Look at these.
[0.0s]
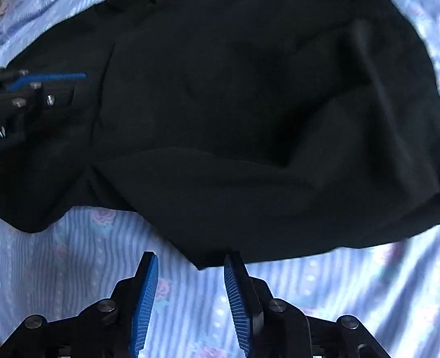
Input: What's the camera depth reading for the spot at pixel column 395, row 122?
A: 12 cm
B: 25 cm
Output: A
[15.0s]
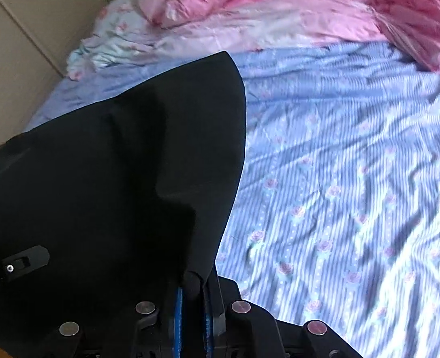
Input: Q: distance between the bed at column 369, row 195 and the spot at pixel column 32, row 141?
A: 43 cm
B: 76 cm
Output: A
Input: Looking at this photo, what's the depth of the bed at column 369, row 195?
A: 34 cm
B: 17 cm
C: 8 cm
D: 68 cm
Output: A
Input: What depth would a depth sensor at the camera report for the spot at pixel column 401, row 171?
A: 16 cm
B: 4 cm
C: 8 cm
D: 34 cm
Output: D
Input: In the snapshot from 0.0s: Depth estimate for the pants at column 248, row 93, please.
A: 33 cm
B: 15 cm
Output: B
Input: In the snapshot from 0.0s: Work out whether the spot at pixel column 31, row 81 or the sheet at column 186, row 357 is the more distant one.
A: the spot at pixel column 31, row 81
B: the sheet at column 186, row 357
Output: B
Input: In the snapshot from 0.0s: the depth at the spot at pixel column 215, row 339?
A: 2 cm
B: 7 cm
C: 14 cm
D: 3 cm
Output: C
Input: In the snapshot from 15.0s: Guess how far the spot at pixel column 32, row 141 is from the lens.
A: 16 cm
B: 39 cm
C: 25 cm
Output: A
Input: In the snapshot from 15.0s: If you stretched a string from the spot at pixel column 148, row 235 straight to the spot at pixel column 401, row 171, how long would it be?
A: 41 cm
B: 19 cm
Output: A
